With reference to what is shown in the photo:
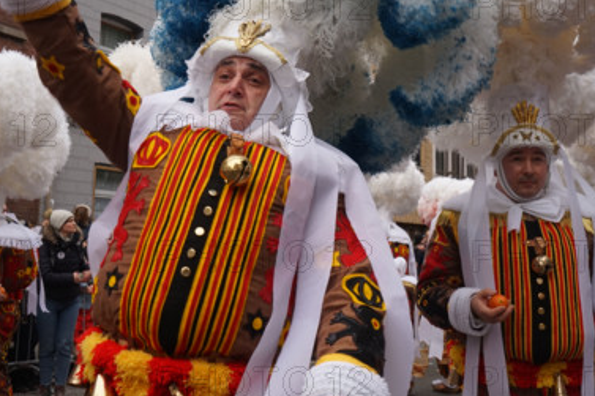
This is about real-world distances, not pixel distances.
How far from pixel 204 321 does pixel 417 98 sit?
131 cm

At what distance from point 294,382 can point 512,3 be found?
205 centimetres

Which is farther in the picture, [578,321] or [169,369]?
[578,321]

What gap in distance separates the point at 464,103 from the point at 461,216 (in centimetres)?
80

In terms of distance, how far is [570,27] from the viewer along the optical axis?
3.52 metres

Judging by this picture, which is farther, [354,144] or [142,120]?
[354,144]

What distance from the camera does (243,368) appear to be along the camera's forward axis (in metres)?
2.17

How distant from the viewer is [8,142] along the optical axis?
581 cm

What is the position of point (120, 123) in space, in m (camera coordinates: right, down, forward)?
(-0.57, -0.24, 2.46)

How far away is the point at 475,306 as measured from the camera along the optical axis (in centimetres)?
322

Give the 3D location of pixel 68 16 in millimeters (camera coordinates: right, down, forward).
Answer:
(-677, -537, 2244)

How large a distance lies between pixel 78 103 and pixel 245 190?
59cm

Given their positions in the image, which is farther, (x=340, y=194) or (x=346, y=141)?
(x=346, y=141)

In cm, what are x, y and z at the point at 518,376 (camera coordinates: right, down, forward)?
(95, 77, 328)

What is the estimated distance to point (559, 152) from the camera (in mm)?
3654

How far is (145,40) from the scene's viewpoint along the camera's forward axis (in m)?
12.0

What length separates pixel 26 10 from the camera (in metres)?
2.18

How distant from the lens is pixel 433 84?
2897 mm

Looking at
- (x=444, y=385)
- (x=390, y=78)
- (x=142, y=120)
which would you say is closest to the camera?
(x=142, y=120)

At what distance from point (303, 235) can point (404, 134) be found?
0.95 meters

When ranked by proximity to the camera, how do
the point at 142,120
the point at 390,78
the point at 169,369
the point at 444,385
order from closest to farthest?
the point at 169,369 → the point at 142,120 → the point at 390,78 → the point at 444,385

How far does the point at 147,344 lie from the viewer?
7.09 feet

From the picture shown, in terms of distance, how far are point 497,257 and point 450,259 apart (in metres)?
0.27
